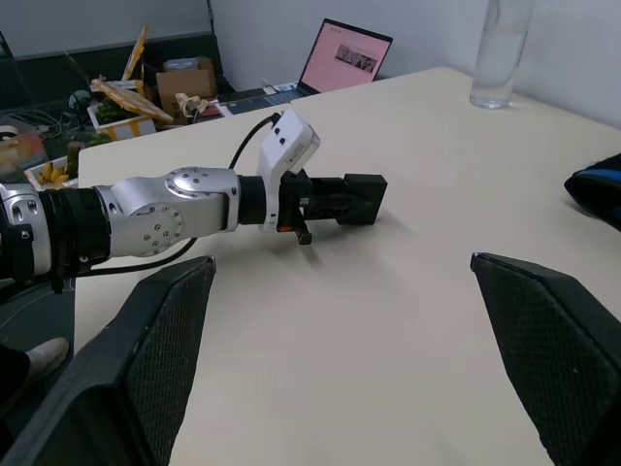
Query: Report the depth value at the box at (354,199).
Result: The camera sees the box at (354,199) at a depth of 397 millimeters.
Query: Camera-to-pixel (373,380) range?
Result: Measured from the camera, pixel (373,380) is 275 millimeters away.
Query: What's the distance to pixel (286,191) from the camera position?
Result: By my estimate, pixel (286,191) is 359 millimeters from the camera.
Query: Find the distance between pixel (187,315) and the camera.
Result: From the lens, pixel (187,315) is about 81 millimeters away.
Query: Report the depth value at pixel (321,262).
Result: From the lens, pixel (321,262) is about 370 millimeters away.
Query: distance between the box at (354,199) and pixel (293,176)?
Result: The distance of the box at (354,199) from pixel (293,176) is about 75 millimeters.
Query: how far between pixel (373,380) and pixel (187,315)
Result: Measured point to point, pixel (373,380) and pixel (187,315) are 226 millimeters apart.
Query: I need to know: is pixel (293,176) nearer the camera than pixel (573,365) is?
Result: No
